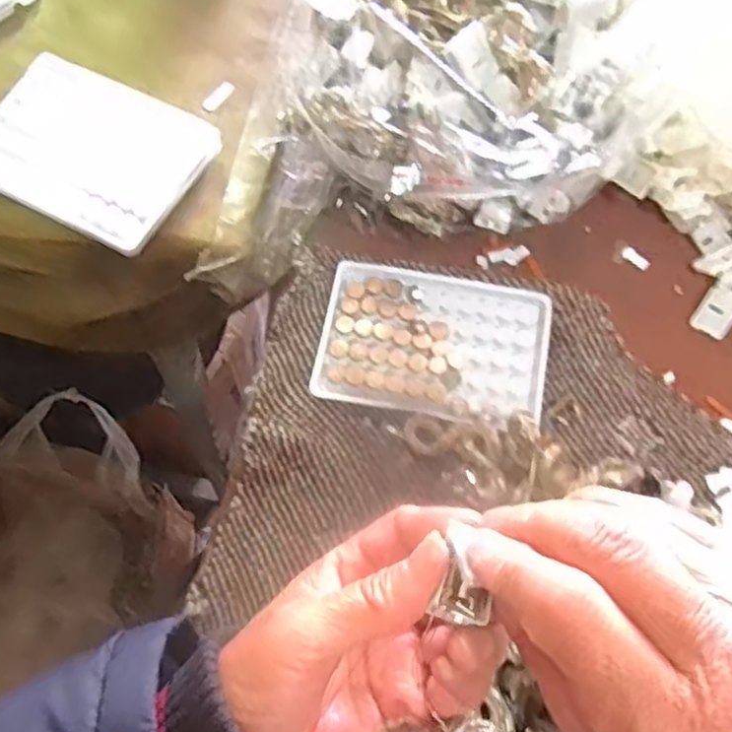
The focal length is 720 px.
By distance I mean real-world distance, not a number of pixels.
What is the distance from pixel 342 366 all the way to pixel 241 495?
0.09 metres

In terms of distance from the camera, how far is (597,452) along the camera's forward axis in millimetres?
411

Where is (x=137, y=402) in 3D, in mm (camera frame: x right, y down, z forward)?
(-305, 52, 936)

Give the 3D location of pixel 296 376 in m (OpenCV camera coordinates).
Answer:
(-0.043, 0.008, 0.424)

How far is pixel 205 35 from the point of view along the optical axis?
50.8 centimetres

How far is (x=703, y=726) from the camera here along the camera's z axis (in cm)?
15.9

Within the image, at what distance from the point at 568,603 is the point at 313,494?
23.5cm

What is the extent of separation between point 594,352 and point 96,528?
0.74 meters

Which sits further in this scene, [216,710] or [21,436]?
[21,436]

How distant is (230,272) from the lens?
42.7 centimetres

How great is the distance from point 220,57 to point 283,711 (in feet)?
1.40

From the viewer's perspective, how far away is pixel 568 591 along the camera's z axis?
17.0 centimetres

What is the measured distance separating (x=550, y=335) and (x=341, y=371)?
12.6 centimetres

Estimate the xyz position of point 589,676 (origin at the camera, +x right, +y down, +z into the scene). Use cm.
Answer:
(5.1, 7.2, 16.5)

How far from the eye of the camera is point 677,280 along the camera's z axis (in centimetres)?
47.9

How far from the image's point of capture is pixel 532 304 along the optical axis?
1.477ft

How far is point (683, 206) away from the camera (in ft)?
1.57

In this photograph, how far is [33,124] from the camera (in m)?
0.44

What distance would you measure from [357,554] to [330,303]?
0.700 feet
